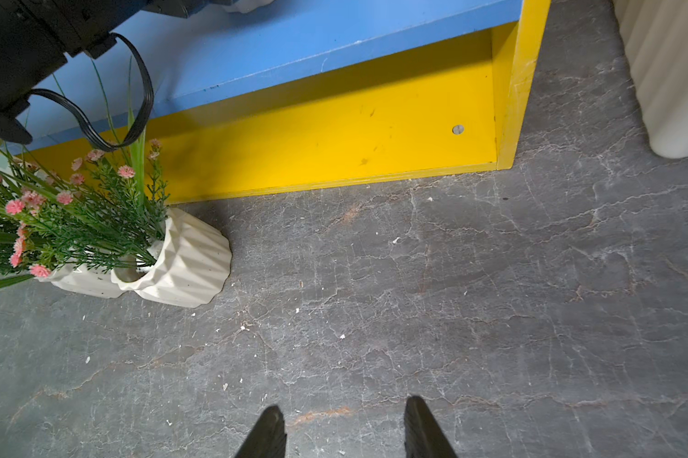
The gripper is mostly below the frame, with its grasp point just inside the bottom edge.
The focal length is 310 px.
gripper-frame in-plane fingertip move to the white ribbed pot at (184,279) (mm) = left: 151; down: 66
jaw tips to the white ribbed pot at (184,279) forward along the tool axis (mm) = 195
